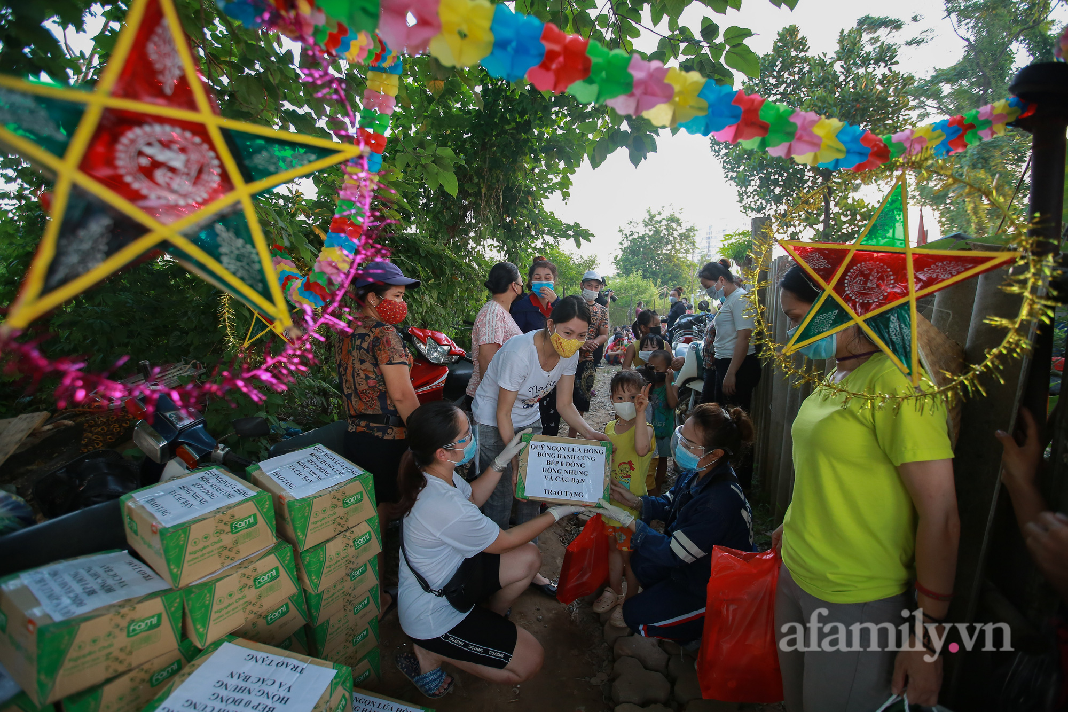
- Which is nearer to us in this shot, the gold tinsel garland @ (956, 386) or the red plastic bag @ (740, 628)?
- Looks like the gold tinsel garland.
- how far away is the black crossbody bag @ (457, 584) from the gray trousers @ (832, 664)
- Close to 0.97 m.
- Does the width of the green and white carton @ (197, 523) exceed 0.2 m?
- Yes.
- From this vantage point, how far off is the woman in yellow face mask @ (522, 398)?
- Roughly 2.12 m.
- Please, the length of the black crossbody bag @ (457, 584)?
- I'd say 0.28 m.
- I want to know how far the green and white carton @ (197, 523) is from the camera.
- 1.20 m or so.
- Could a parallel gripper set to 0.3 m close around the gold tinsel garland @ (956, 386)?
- No.
